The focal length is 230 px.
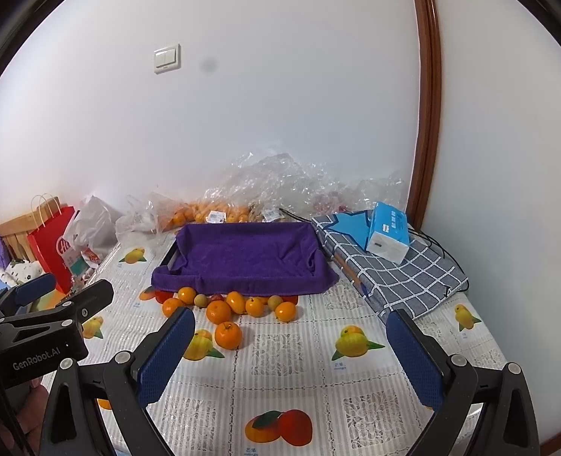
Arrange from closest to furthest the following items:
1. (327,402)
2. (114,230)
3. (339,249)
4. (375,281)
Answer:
(327,402) < (375,281) < (339,249) < (114,230)

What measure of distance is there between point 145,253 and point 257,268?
0.315m

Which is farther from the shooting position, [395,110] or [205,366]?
[395,110]

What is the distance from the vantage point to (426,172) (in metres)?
0.635

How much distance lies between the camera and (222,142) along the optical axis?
25.52 inches

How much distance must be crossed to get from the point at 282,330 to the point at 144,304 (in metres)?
0.279

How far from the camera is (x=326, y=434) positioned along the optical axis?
0.192 m

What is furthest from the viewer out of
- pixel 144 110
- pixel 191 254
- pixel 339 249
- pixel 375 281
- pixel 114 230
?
pixel 114 230

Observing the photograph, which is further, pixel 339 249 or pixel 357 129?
pixel 357 129

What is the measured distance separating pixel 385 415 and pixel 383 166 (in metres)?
0.685

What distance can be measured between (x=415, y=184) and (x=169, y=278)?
2.519 feet

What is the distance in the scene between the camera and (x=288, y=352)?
308 millimetres

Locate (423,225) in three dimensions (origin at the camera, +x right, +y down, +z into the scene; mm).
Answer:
(501, -17, 704)

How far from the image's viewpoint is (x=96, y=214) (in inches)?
23.25

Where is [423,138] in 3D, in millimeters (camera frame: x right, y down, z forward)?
(449, -297, 598)

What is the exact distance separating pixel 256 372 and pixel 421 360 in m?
0.272

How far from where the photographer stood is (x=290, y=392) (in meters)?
0.249

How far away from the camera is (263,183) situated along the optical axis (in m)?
0.675

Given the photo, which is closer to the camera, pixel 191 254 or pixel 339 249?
pixel 339 249

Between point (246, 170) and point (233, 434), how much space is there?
25.31 inches

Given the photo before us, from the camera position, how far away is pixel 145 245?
561 millimetres

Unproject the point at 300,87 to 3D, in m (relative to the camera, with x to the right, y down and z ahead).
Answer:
(0.053, -0.404, 0.576)

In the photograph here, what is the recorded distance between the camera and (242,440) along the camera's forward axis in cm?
18.8
